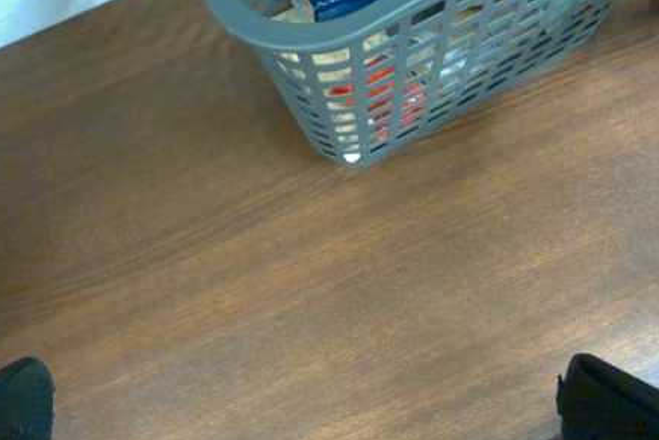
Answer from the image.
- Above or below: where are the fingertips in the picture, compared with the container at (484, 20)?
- Below.
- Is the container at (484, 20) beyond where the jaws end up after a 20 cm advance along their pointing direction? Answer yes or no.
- Yes.
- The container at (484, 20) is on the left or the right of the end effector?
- Right.
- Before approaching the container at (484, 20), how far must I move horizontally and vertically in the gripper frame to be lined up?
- Right: 12.2 cm, up: 3.9 cm.
